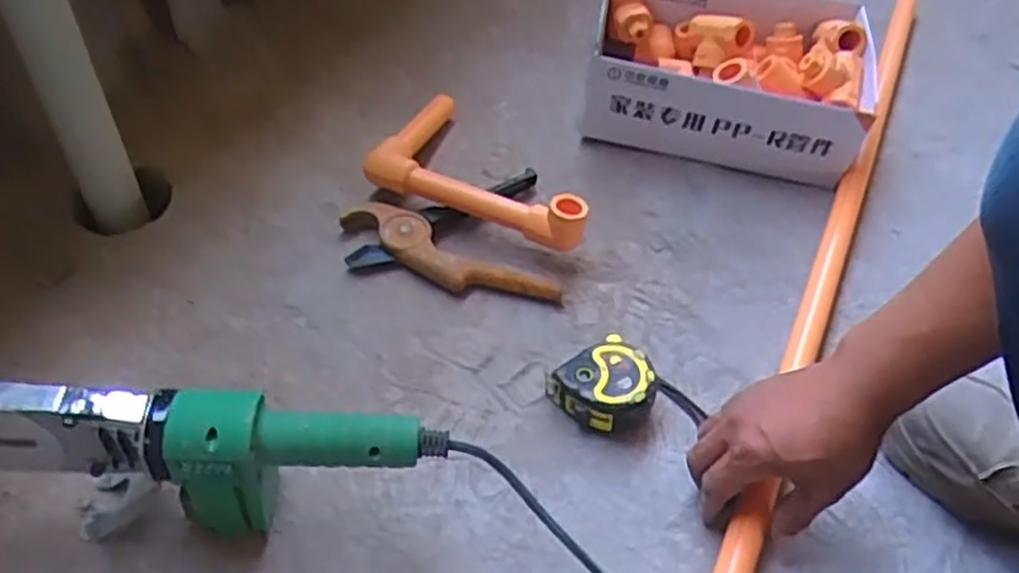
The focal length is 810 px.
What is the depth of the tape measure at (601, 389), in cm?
65.6
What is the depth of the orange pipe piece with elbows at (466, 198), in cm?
79.2
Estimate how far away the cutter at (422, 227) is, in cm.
74.3
